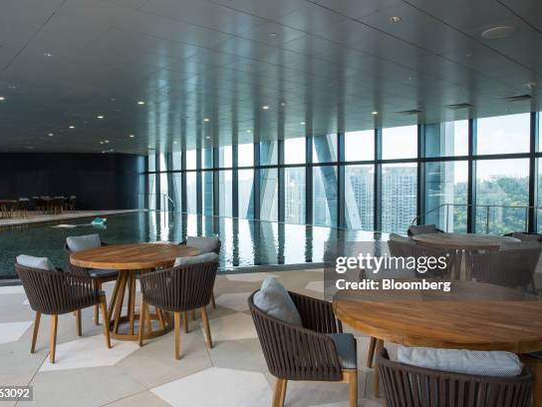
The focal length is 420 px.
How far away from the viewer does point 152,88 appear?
289 inches

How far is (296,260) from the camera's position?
24.5 feet

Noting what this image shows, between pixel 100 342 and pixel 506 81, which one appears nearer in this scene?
pixel 100 342

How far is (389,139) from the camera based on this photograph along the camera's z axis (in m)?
12.4

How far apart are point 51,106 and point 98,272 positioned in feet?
20.5

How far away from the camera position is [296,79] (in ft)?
22.1

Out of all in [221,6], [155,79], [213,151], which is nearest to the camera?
[221,6]

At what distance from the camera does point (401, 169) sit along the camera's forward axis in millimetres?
12284

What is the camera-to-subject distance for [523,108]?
901 centimetres

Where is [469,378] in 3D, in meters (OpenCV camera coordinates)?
(0.67, 0.59, 1.42)

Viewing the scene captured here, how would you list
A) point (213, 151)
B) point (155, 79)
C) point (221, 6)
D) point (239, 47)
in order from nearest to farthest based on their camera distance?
point (221, 6) < point (239, 47) < point (155, 79) < point (213, 151)

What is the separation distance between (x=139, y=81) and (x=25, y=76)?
68.9 inches

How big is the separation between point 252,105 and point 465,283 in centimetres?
676

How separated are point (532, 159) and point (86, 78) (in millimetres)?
9370

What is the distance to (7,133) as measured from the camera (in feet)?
45.7

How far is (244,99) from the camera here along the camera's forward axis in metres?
8.20

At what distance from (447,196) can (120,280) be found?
381 inches

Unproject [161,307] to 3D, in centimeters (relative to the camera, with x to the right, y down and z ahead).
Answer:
(-85, 81, 325)

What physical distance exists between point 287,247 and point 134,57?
16.6ft

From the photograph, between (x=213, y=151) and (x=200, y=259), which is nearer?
(x=200, y=259)

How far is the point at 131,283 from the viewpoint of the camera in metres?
3.86

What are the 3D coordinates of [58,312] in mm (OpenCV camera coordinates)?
(-1618, 830, 3182)

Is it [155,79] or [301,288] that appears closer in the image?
[301,288]
